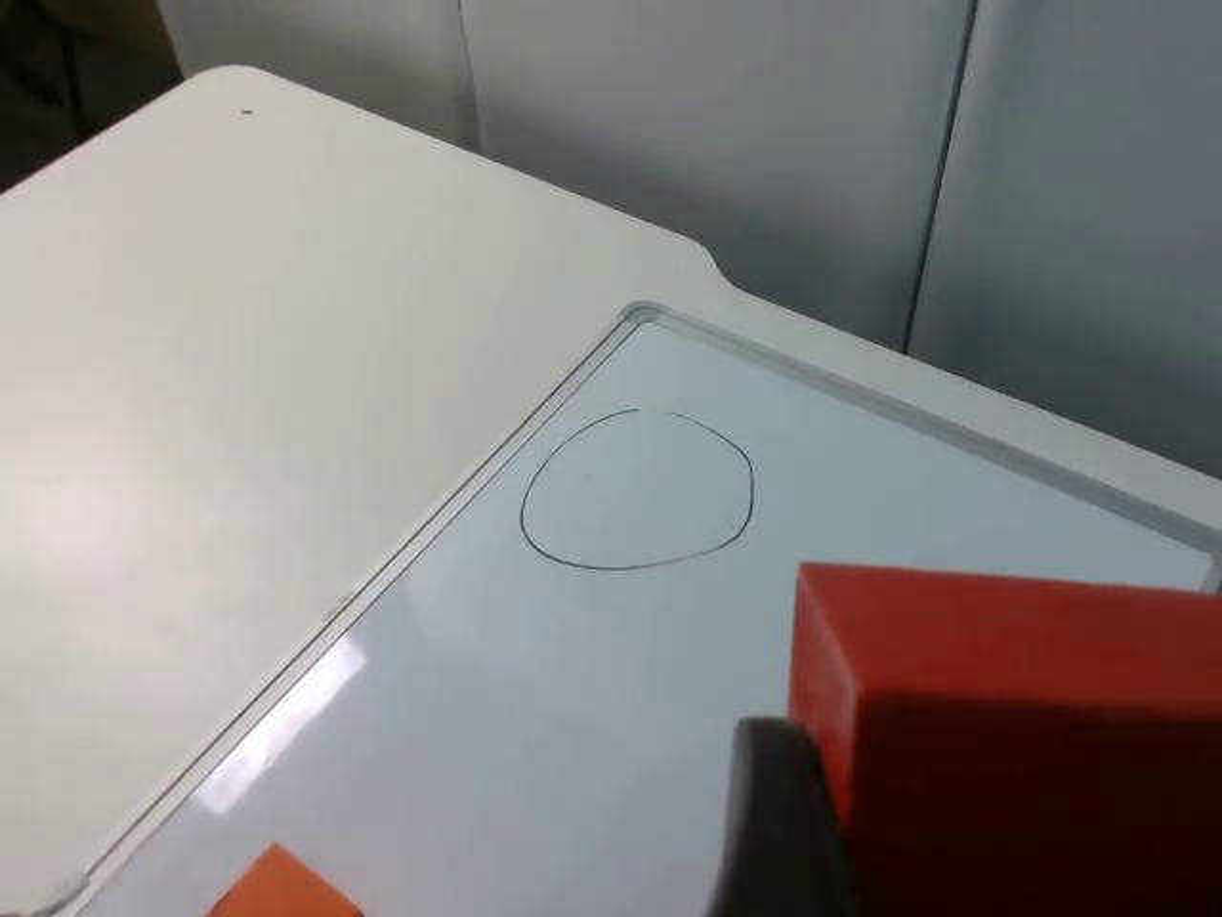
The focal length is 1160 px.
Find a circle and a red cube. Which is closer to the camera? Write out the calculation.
Circle: at (642, 490), depth: about 67.1 cm
Red cube: at (1014, 669), depth: about 9.9 cm
Comparison: 9.9 < 67.1
Closer: red cube
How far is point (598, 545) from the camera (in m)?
0.646
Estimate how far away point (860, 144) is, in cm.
74.9
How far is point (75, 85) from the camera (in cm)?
218.9
